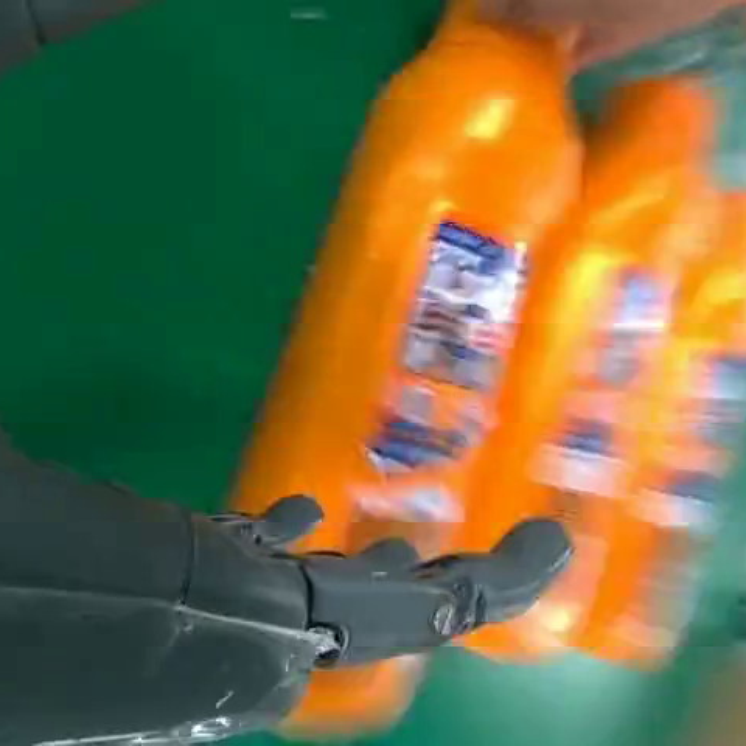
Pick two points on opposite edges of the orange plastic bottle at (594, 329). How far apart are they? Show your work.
Real size: about 26.5 cm
Endpoints: (496, 656), (671, 78)
Size in pixels = sqrt((671 - 496)^2 + (656 - 78)^2) = 604 px
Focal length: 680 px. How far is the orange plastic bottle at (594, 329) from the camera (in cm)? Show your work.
Depth = focal length * real size / size in pixels = 680 * 26.5 / 604 = 29.8 cm
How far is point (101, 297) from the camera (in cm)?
21.6
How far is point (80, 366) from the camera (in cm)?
21.7
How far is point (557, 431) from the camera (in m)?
0.285
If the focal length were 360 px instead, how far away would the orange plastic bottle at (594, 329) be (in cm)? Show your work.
Depth = focal length * real size / size in pixels = 360 * 26.5 / 604 = 15.8 cm
